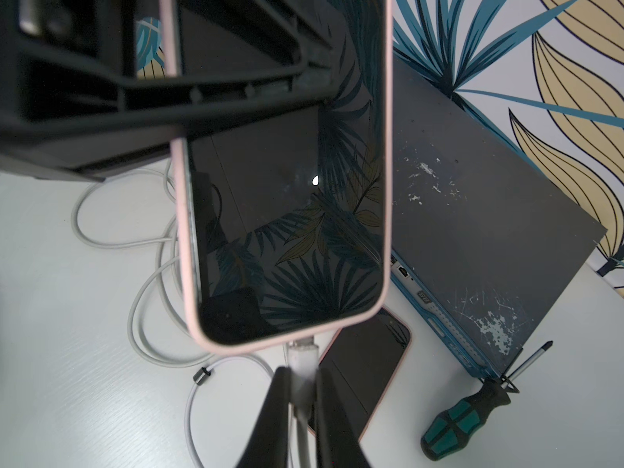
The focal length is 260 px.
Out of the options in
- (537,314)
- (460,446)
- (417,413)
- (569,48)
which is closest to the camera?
(460,446)

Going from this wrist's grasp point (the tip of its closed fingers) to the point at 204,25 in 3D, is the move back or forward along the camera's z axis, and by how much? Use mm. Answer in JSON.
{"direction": "back", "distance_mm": 28}

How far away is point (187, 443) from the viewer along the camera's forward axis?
0.831ft

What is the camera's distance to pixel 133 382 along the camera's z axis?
0.878 ft

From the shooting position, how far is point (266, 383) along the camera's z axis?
286 mm

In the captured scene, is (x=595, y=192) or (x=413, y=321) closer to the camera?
(x=413, y=321)

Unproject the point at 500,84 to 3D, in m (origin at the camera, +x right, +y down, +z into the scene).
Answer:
(0.290, -0.215, 0.414)

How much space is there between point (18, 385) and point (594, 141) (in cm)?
72.9

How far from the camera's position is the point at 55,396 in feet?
0.832

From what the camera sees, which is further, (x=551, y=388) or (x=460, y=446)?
(x=551, y=388)

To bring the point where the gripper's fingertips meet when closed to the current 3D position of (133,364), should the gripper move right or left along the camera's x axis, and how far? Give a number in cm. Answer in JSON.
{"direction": "left", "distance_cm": 18.8}

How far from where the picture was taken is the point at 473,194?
38.7cm

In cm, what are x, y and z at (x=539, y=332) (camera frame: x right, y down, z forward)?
(30.0, 12.1, 36.2)

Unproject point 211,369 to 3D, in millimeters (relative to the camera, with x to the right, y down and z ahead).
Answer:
(-110, 137, 283)

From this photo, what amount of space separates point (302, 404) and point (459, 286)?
0.964 ft

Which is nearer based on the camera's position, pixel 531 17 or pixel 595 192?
pixel 531 17

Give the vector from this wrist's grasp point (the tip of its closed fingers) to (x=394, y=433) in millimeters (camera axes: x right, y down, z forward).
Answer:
(90, 147, 189)

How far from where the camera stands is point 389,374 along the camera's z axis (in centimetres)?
29.9

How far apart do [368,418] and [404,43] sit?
0.575m

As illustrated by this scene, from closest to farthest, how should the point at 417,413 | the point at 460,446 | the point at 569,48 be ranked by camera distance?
the point at 460,446, the point at 417,413, the point at 569,48

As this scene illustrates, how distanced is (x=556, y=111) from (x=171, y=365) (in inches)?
22.89

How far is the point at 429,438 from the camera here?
0.897 feet

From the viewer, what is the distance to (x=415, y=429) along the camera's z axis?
0.289 metres

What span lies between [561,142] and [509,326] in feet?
0.893

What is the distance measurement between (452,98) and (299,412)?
0.547m

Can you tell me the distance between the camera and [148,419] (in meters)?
0.258

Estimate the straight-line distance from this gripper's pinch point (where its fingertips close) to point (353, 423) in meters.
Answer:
0.227
